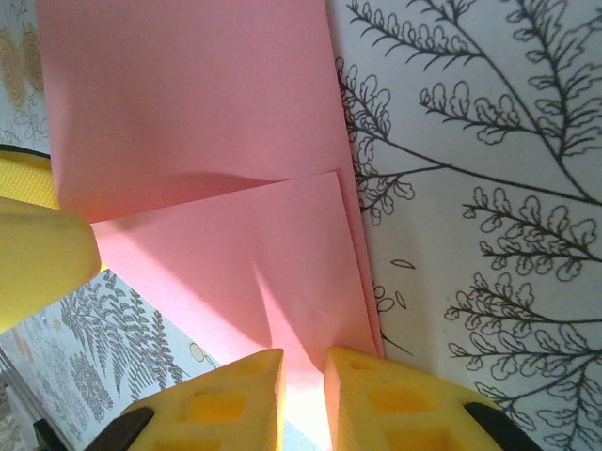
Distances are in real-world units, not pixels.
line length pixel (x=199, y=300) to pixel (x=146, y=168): 2 in.
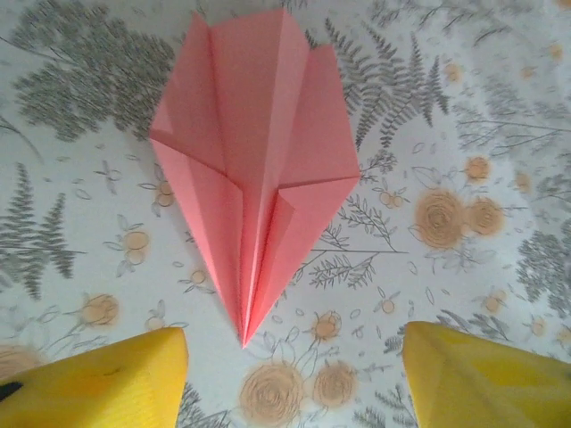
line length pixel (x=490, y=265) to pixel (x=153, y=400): 11 in.
